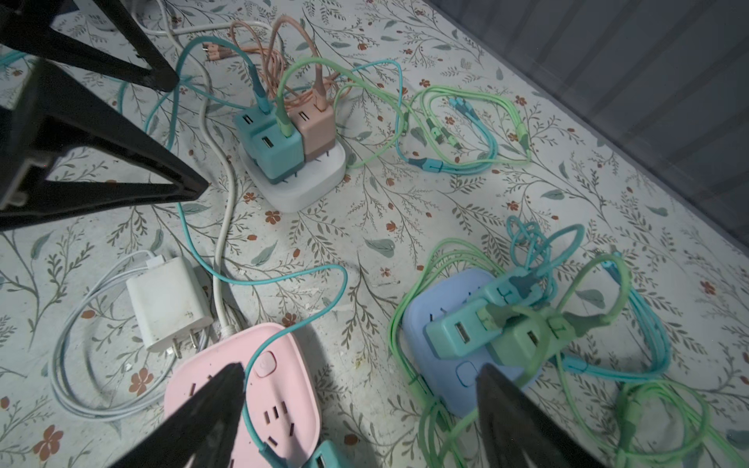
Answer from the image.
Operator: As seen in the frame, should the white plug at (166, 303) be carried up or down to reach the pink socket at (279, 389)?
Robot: Down.
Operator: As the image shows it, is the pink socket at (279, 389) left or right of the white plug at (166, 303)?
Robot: Right.
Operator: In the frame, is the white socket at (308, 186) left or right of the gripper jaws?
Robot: Left.
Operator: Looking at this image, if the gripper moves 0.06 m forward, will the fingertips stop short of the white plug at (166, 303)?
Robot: Yep.
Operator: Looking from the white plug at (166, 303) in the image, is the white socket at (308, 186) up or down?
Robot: Up.
